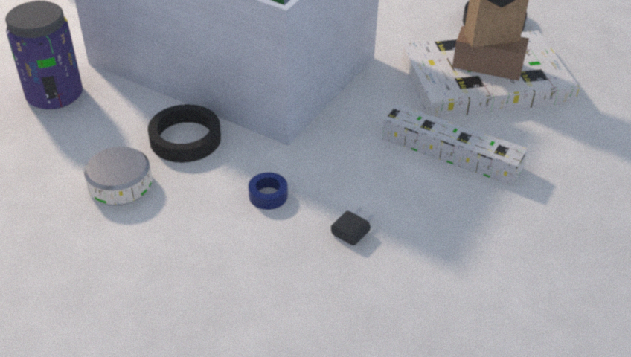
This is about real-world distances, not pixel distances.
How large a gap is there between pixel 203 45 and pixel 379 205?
330 millimetres

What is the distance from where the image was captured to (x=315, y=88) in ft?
3.731

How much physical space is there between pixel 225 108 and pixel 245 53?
117 mm

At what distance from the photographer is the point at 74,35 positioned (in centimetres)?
132.9

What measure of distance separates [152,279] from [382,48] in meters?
0.584

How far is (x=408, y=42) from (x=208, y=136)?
415mm

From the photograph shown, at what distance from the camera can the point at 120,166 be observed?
1.040 meters

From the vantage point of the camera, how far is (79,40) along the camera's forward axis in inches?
51.88

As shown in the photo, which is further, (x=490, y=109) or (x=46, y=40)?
(x=490, y=109)

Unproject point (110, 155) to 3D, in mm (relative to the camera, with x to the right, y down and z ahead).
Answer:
(-273, -30, 1055)

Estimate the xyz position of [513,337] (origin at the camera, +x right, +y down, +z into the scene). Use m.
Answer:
(0.223, 0.179, 0.892)

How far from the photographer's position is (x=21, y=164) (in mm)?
1091

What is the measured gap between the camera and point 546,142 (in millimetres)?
1144

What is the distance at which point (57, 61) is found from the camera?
1129mm

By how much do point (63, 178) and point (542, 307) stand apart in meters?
0.641

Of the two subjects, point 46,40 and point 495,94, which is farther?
point 495,94

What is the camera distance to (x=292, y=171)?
3.575ft

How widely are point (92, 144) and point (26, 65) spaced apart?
146 millimetres

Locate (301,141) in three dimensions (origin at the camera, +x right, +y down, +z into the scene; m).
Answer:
(-0.020, -0.053, 1.136)

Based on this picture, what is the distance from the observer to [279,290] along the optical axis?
36.87 inches
